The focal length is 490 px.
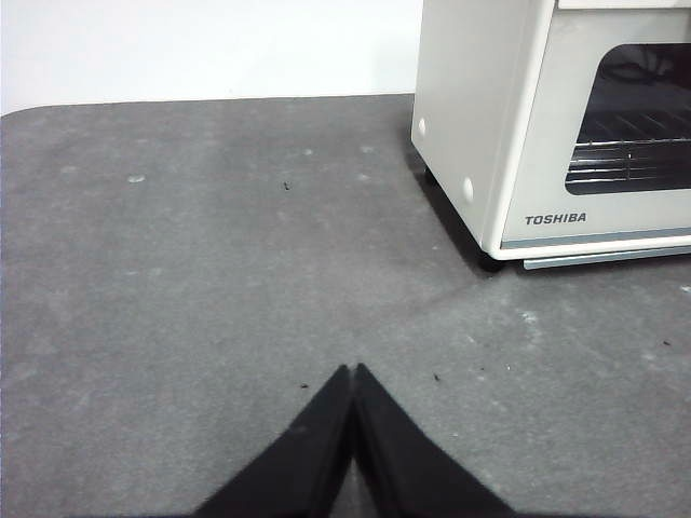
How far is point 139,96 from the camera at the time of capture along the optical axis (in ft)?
2.21

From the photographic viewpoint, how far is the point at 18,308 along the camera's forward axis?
12.59 inches

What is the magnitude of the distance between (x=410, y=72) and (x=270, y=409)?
596mm

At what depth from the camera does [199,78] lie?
26.54 inches

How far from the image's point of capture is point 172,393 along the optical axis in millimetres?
265

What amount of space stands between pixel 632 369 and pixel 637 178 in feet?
0.39

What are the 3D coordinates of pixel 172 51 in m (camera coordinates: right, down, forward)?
(-0.239, -0.275, 0.649)

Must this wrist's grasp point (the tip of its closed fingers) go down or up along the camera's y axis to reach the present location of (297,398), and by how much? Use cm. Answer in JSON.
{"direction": "down", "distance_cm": 4.5}

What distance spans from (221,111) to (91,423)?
48.9 centimetres

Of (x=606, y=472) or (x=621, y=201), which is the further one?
(x=621, y=201)

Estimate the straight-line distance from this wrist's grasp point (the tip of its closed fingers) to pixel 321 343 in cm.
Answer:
17.7

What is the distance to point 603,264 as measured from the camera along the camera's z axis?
14.61 inches

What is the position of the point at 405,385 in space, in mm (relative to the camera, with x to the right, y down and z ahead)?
(29, 70, 272)

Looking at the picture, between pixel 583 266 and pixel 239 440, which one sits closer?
pixel 239 440

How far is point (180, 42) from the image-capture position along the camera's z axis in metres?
0.65

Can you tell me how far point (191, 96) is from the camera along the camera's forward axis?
0.69m

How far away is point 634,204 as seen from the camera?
321 millimetres

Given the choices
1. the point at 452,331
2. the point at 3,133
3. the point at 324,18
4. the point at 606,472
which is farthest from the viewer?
the point at 324,18

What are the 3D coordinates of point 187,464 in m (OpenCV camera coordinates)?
(-0.078, 0.096, 0.231)

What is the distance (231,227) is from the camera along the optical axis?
16.09 inches

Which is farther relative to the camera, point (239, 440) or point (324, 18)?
point (324, 18)

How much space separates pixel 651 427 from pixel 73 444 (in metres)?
0.29

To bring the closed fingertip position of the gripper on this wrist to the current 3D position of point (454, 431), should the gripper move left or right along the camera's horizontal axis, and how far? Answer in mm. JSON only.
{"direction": "right", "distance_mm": 50}

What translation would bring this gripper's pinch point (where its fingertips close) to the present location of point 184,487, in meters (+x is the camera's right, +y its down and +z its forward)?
(-0.077, 0.073, 0.099)

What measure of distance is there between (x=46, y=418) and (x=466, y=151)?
299 millimetres

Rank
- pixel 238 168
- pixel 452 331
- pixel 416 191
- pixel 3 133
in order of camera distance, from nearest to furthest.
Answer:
pixel 452 331 → pixel 416 191 → pixel 238 168 → pixel 3 133

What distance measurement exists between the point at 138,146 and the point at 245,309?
0.32 m
